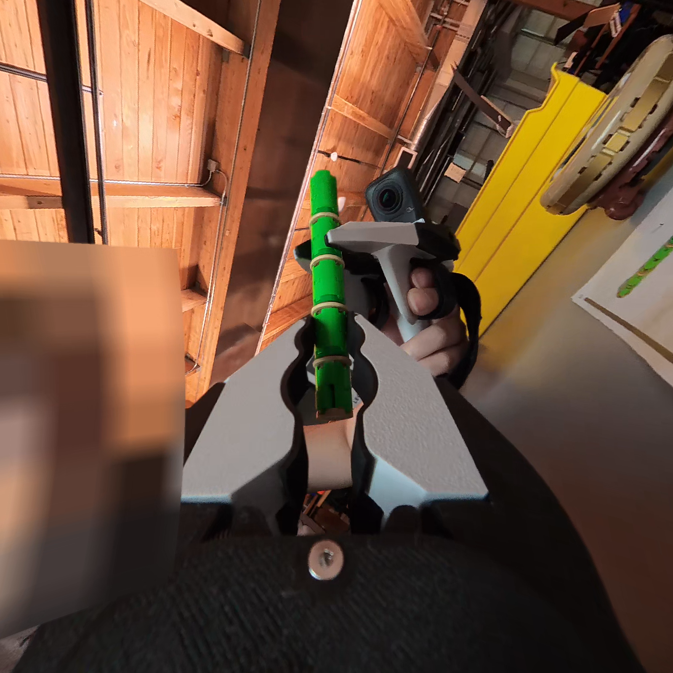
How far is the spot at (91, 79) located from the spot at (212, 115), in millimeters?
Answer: They're about 1420 millimeters apart.
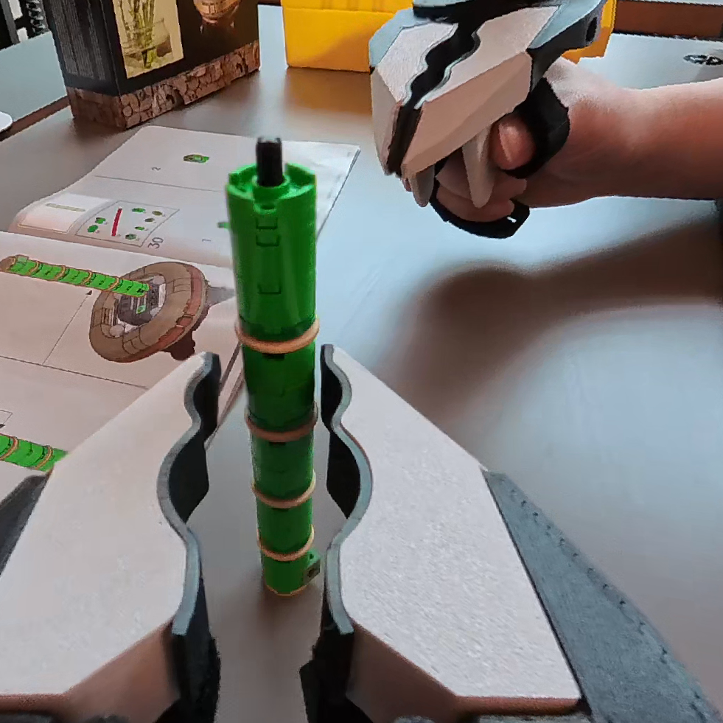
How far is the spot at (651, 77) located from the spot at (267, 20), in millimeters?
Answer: They're about 435 millimeters apart.
